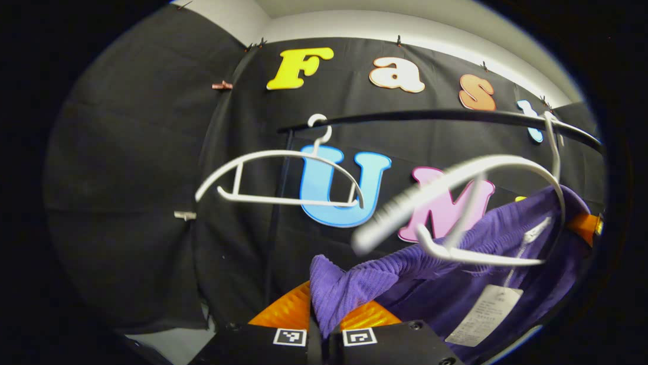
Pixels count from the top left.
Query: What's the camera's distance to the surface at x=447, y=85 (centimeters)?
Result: 59.9
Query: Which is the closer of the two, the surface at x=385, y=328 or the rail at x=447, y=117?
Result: surface at x=385, y=328
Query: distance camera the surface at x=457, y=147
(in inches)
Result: 23.2
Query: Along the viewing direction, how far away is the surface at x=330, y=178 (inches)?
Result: 26.4
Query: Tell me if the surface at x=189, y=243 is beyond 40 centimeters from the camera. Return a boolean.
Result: True
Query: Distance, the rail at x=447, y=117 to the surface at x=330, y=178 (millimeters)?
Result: 512
